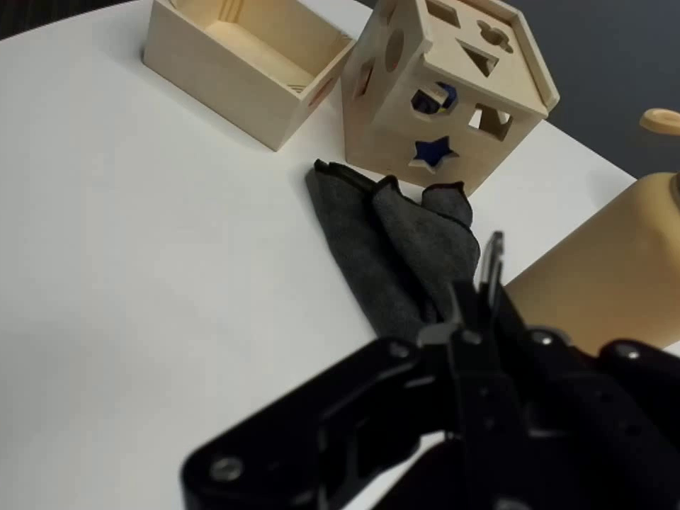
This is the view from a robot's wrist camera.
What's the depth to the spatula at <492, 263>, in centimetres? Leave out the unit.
15.7
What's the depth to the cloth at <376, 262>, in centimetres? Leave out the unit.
40.8
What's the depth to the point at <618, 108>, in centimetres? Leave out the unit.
147.4
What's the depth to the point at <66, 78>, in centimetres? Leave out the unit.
40.0
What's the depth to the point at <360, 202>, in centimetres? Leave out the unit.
42.3
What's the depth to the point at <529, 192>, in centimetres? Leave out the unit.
60.0
